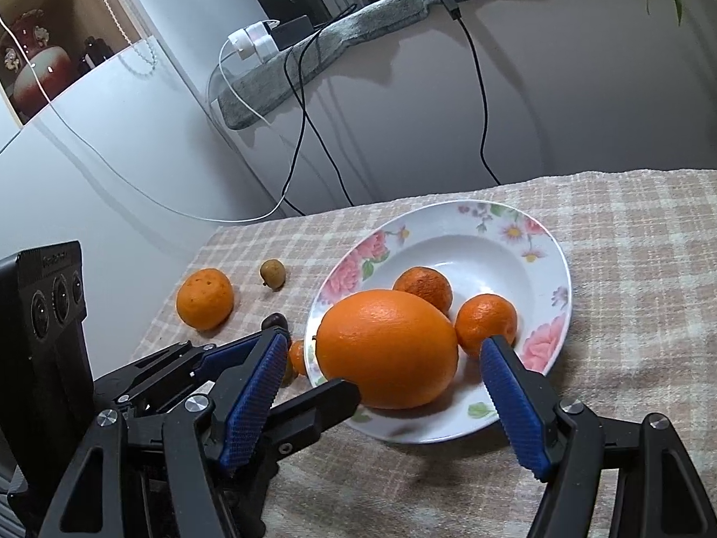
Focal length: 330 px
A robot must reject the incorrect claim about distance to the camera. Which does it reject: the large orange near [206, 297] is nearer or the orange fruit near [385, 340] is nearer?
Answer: the large orange is nearer
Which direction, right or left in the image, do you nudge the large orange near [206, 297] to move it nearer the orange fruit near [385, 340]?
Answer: right
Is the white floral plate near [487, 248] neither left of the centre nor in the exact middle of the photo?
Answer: yes
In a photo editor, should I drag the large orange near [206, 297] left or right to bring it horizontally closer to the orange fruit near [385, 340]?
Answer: right
